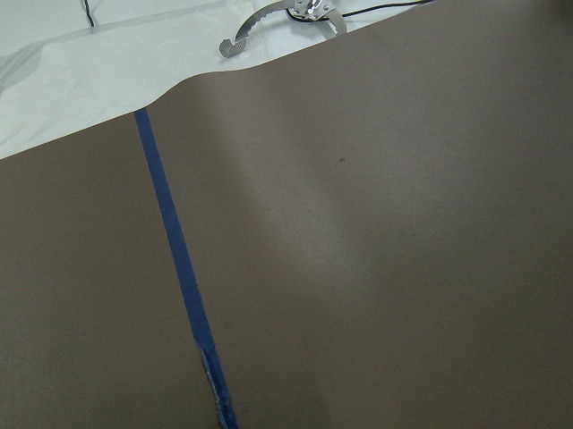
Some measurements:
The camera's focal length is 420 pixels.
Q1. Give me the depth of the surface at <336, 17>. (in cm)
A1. Approximately 50.2 centimetres.

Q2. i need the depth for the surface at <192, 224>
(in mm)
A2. The surface at <192, 224> sits about 272 millimetres away.

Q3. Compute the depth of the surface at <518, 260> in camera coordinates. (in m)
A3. I'd say 0.235 metres.

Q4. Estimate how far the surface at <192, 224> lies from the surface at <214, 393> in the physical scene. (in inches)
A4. ~4.1 inches

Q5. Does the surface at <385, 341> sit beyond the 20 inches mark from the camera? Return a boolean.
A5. false

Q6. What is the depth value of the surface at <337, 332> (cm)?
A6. The depth is 22.8 centimetres.

